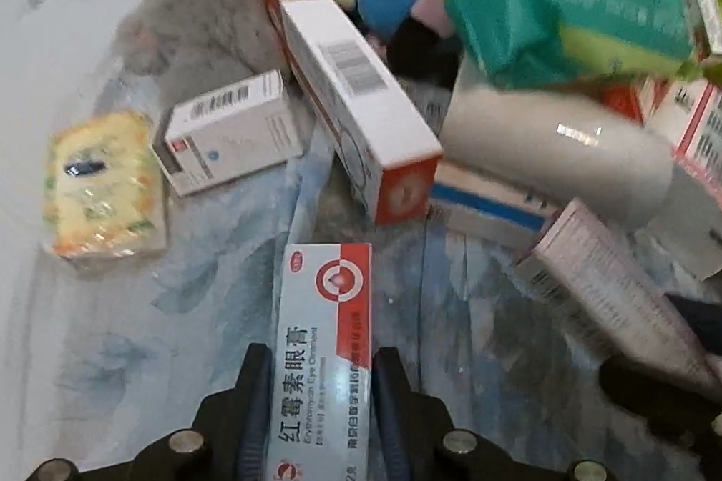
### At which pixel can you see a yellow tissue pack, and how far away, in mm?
(105,186), 188 mm

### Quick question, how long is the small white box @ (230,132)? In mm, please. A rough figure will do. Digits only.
61

